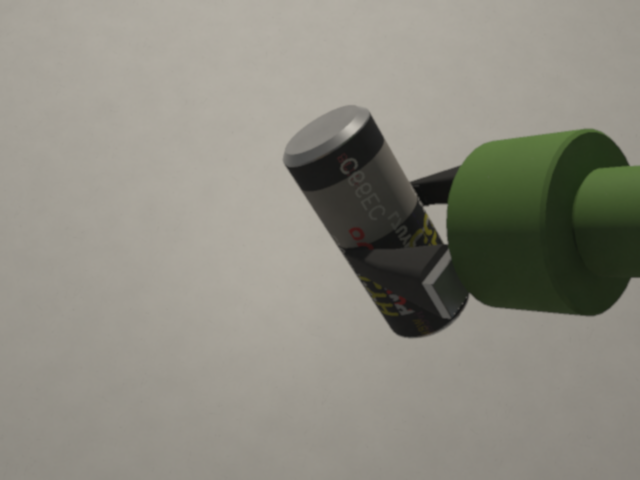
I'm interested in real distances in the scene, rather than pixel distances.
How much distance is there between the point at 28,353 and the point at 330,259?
0.635 meters

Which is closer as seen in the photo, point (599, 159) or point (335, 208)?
point (599, 159)

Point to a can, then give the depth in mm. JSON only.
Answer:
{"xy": [365, 203], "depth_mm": 361}

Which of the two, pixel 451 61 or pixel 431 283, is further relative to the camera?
pixel 451 61

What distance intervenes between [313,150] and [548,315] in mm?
1210

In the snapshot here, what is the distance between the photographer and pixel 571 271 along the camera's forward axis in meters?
0.282

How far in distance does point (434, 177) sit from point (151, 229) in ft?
3.965

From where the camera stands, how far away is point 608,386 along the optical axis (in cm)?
137.4

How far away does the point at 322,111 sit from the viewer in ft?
5.553

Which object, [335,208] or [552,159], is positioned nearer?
[552,159]

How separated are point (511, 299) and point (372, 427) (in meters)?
1.071

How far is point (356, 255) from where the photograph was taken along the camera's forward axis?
1.202 ft

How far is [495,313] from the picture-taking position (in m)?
1.444

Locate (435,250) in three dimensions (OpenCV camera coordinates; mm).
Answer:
(52, 5, 316)

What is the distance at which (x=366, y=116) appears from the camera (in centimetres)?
35.8

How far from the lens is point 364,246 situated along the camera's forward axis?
37.4 centimetres

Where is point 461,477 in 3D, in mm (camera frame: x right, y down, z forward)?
(260, 436, 1281)

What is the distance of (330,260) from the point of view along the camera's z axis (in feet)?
4.901
